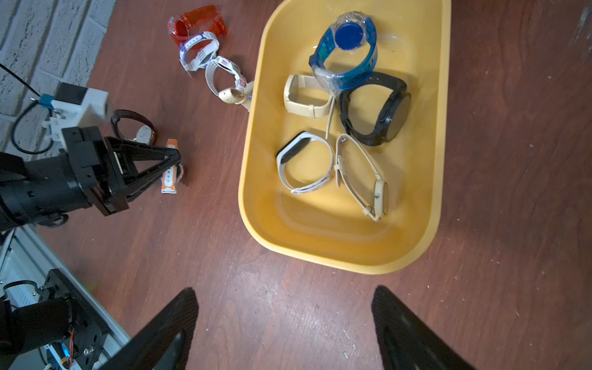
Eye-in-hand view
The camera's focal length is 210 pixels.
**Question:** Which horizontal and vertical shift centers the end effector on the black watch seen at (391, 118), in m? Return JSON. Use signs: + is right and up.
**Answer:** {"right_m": 0.090, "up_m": 0.053}

